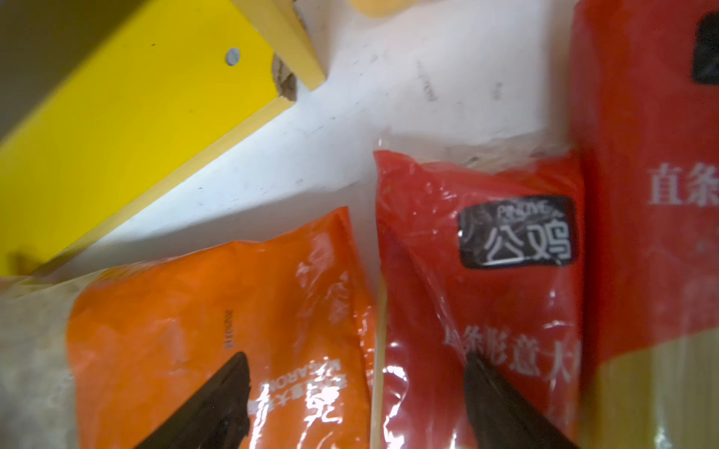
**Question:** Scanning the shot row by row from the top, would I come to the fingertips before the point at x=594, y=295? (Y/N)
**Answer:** N

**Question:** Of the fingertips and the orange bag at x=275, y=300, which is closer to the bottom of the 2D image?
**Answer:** the fingertips

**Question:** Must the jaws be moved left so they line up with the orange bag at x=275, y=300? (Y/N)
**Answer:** Y

